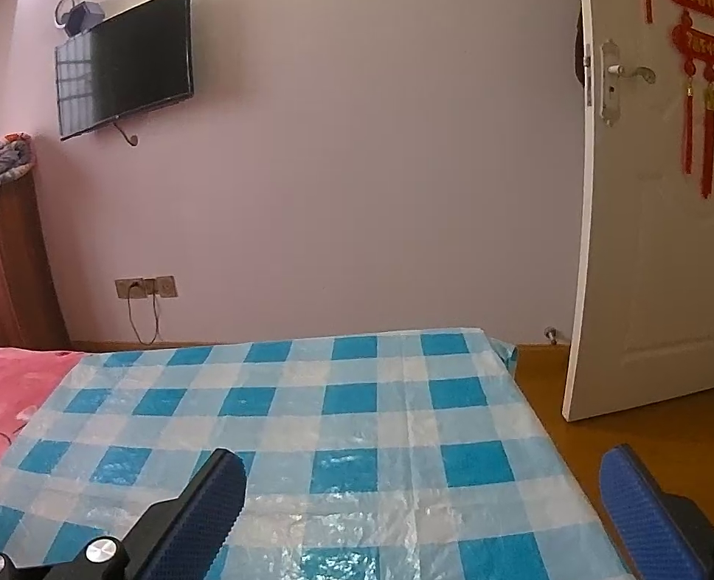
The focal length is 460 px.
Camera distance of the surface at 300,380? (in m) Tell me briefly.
Looks like 0.514 m.
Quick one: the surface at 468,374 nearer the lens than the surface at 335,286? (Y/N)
Y
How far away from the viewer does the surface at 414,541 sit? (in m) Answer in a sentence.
Its depth is about 0.288 m.
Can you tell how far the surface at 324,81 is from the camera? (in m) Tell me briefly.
About 1.394 m from the camera.
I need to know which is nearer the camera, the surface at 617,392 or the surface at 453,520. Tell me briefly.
Closer: the surface at 453,520
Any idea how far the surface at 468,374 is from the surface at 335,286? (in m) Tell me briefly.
Around 1.179 m.
